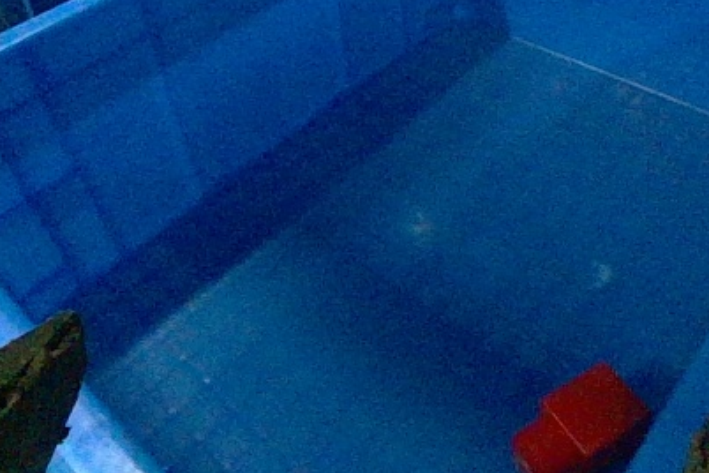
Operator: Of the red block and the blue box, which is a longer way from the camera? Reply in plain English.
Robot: That would be the blue box.
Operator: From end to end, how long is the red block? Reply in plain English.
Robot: Approximately 0.06 m.
